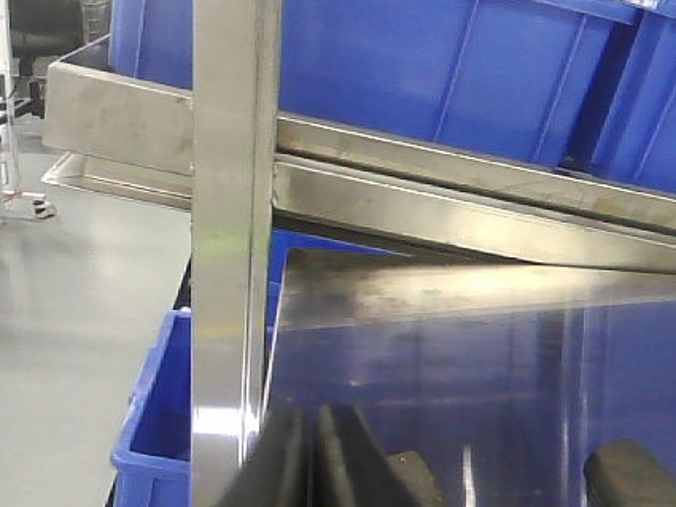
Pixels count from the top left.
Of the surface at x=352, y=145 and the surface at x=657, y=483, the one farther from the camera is the surface at x=352, y=145.
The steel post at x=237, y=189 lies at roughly 25.4 inches from the camera.
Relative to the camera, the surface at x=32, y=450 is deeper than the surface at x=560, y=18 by 36.1 inches.
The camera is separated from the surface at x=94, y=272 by 96.3 inches.
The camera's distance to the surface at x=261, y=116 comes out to 24.5 inches.
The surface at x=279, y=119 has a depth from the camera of 25.7 inches.
